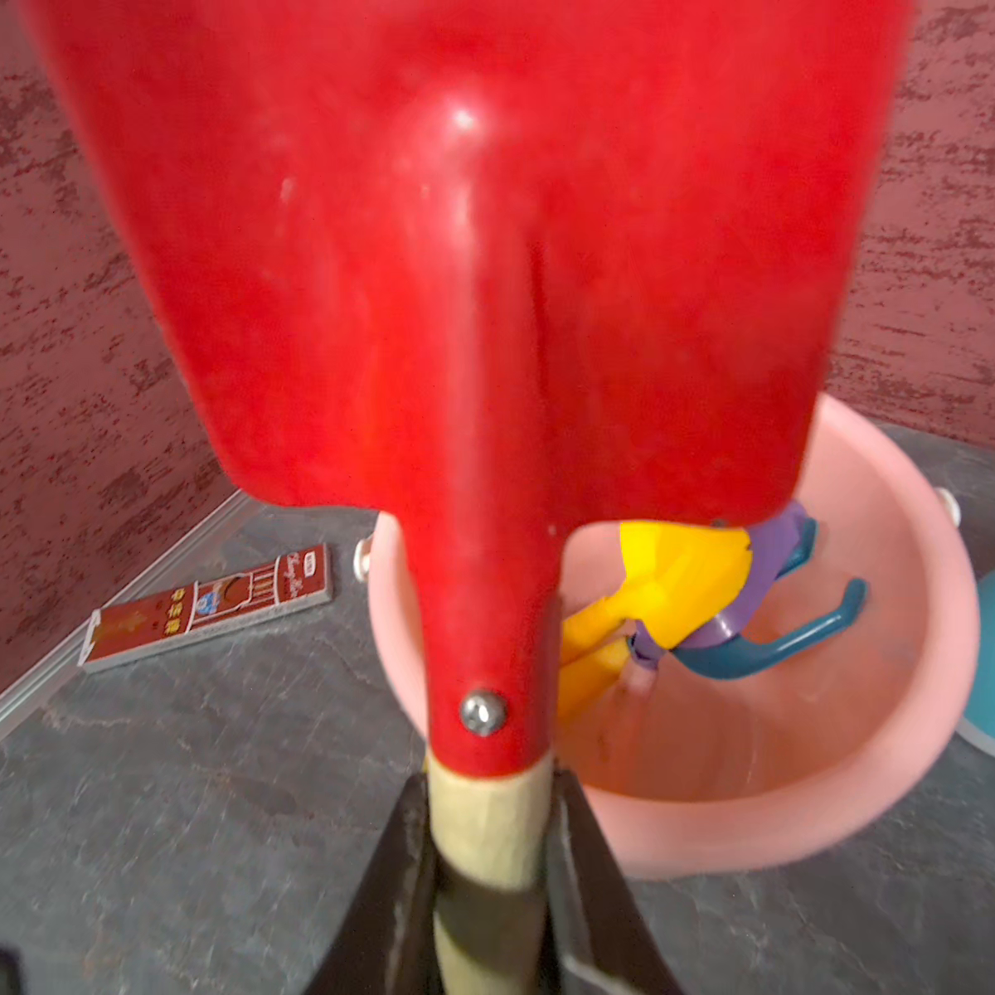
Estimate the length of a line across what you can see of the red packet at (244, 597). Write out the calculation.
Actual size: about 19.4 cm
Edges: (85, 644), (331, 572)
Size in the image = sqrt((331 - 85)^2 + (644 - 572)^2) = 256 px
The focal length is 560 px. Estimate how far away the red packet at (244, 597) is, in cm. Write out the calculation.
Depth = focal length * actual size / size in the image = 560 * 19.4 / 256 = 42.4 cm
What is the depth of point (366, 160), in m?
0.054
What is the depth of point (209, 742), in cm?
37.9
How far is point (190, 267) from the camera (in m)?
0.060
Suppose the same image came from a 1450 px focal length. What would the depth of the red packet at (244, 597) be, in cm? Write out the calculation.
Depth = focal length * actual size / size in the image = 1450 * 19.4 / 256 = 109.9 cm
